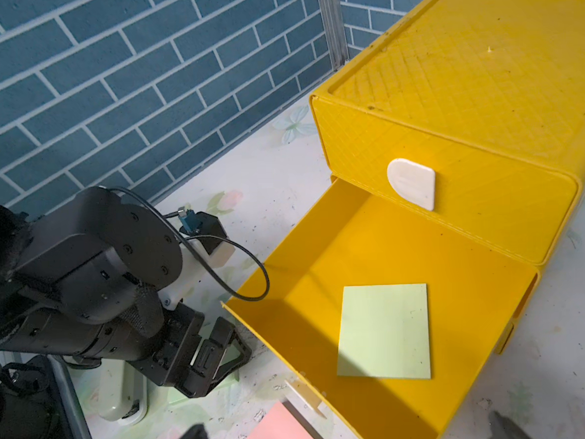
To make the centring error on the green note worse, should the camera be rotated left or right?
left
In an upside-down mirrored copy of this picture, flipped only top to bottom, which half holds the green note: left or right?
right
